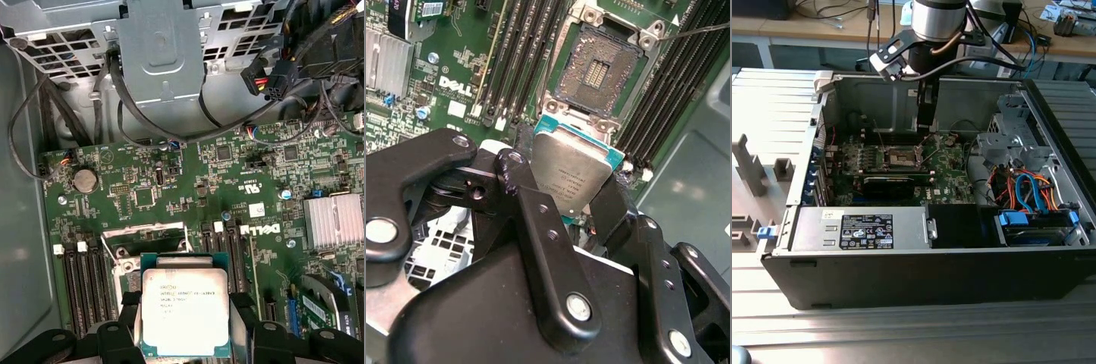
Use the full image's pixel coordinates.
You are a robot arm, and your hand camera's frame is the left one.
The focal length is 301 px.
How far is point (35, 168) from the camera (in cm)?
25.6
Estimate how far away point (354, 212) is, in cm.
25.2
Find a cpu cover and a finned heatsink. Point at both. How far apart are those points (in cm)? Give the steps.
Cpu cover: pixel (148, 229), depth ≈ 26.4 cm
Finned heatsink: pixel (334, 220), depth ≈ 25.3 cm
Difference in the image plane ≈ 16.0 cm
Depth difference = 26.4 - 25.3 = 1.1 cm
Distance = √(difference in the image plane² + depth difference²) = √(16.0² + 1.1²) = 16.0 cm
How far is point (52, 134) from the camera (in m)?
0.279
